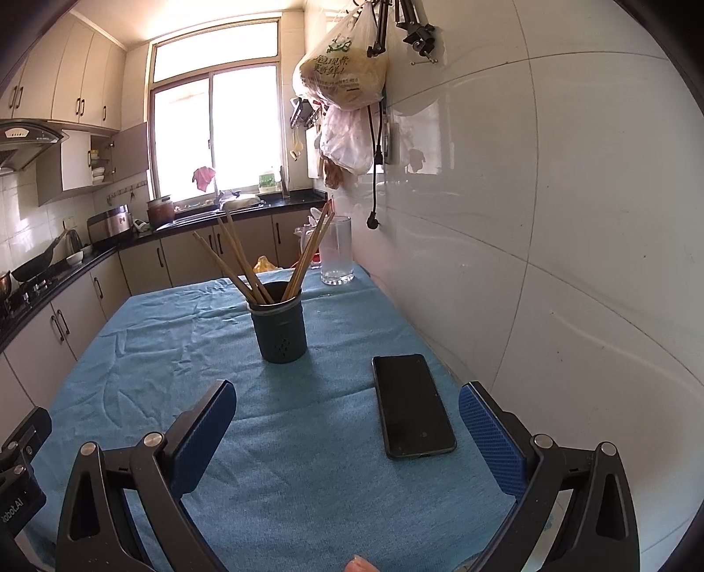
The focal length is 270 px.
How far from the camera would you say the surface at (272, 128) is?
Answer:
Looks like 1748 millimeters.
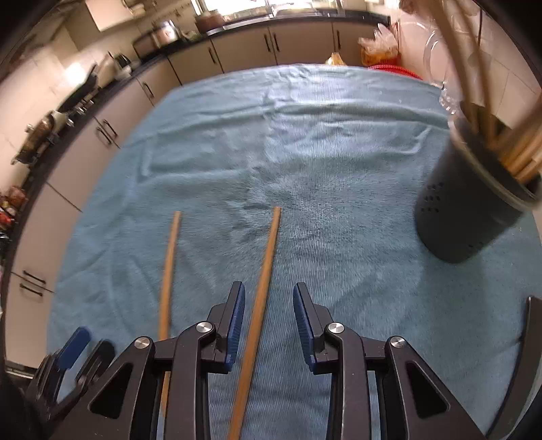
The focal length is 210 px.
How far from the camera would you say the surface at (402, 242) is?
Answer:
Looks like 135 millimeters.
